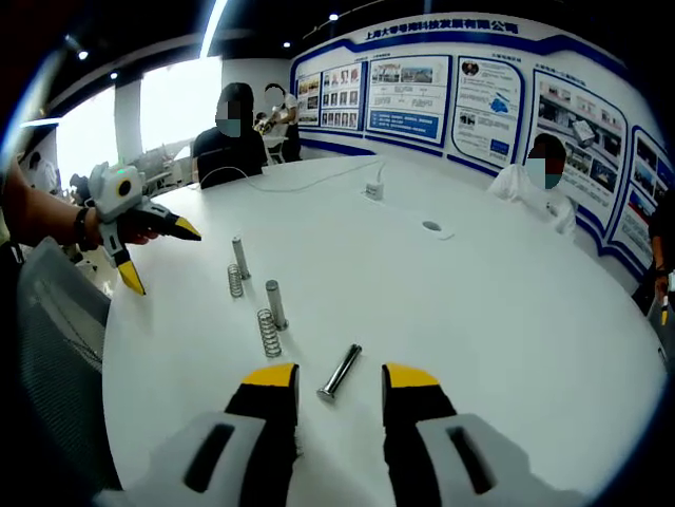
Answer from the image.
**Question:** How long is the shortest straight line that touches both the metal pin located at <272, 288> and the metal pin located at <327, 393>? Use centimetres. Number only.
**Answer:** 7

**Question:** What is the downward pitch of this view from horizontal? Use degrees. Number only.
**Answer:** 34

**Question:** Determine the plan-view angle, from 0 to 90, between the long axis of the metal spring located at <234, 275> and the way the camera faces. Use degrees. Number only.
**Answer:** 24

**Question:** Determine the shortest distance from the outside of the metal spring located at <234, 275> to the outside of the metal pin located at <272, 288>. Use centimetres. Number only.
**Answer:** 7

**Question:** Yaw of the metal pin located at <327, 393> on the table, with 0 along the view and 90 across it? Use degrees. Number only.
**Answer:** 32

